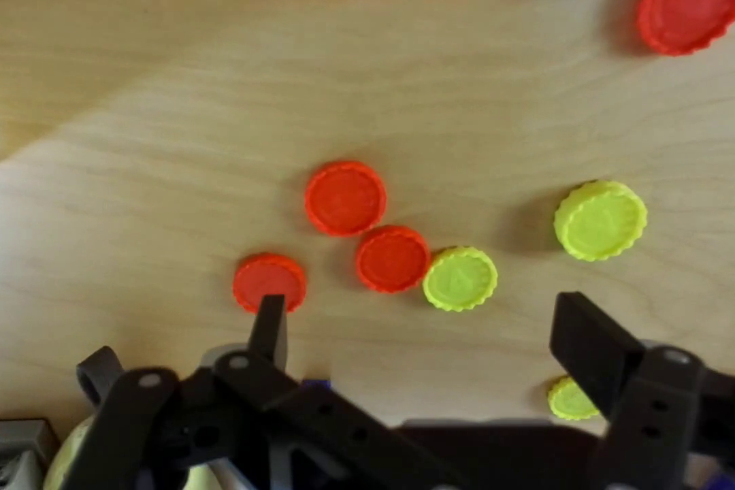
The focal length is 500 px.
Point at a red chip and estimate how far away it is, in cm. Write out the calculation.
Location: (393, 260)
Edge pixels: (355, 259), (430, 259)
Size in pixels = 430 - 355 = 75 px
Actual size ≈ 3.2 cm
Depth = focal length * actual size / size in pixels = 500 * 3.2 / 75 = 21.3 cm
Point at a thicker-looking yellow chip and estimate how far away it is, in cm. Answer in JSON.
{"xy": [601, 222], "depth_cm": 19.7}
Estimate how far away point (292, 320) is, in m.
0.238
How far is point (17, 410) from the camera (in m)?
0.269
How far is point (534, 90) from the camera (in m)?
0.177
